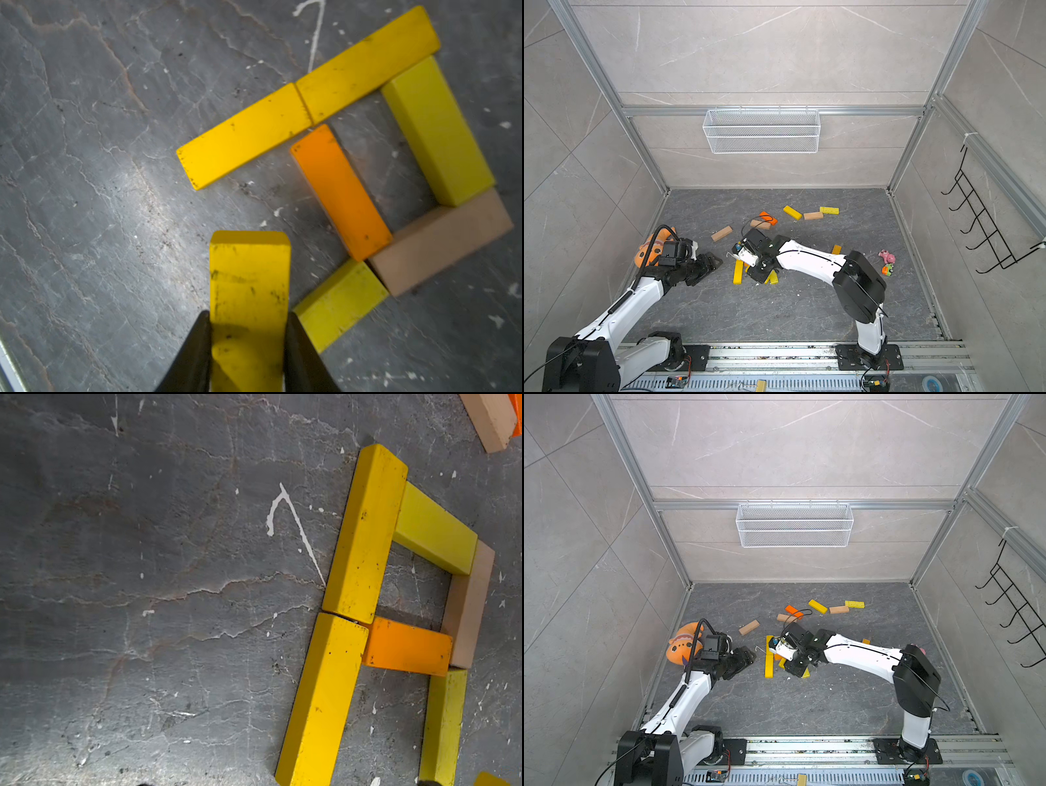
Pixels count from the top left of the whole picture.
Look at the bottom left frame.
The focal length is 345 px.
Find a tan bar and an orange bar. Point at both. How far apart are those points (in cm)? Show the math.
Tan bar: at (470, 607), depth ≈ 25.7 cm
Orange bar: at (408, 650), depth ≈ 22.3 cm
Gap in the image plane ≈ 6.5 cm
Depth gap = 25.7 - 22.3 = 3.4 cm
Total distance = sqrt(gap in the image plane^2 + depth gap^2) = sqrt(6.5^2 + 3.4^2) = 7.3 cm
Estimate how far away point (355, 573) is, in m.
0.188
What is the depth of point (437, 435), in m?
0.238
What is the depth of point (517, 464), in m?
0.304
